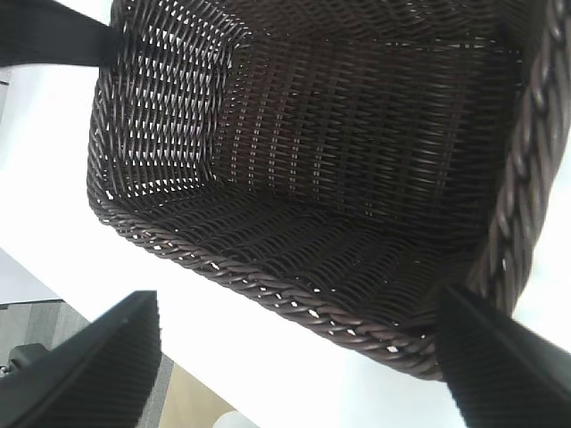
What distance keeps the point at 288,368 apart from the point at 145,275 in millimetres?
173

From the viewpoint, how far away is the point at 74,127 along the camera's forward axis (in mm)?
533

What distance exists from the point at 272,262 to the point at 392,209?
0.093m

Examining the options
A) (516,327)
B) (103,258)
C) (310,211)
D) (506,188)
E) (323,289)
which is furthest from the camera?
(103,258)

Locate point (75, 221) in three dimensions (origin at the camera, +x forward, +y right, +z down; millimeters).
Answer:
(503, -232, 19)

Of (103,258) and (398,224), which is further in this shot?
(103,258)

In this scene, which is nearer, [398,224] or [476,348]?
[476,348]

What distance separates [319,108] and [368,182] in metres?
0.070

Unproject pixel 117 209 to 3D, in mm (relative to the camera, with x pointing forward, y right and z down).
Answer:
(316, -118, 3)

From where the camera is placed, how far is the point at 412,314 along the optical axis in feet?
0.633

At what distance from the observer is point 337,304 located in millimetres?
200

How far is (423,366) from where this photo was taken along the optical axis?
0.552 feet

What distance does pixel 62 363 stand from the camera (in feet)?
0.272

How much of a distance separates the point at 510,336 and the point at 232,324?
294 mm

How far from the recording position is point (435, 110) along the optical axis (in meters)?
0.286

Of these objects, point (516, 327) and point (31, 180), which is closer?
point (516, 327)

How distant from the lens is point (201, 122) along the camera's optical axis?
1.241 ft

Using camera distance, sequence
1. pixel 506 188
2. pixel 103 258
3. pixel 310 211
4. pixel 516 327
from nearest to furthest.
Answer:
pixel 516 327 < pixel 506 188 < pixel 310 211 < pixel 103 258

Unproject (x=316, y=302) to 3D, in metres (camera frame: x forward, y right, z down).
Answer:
(0.201, 0.012, 0.043)

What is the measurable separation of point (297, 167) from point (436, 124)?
4.02 inches

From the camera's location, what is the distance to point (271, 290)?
0.717ft

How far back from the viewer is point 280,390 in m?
0.330

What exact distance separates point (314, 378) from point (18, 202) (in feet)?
1.495
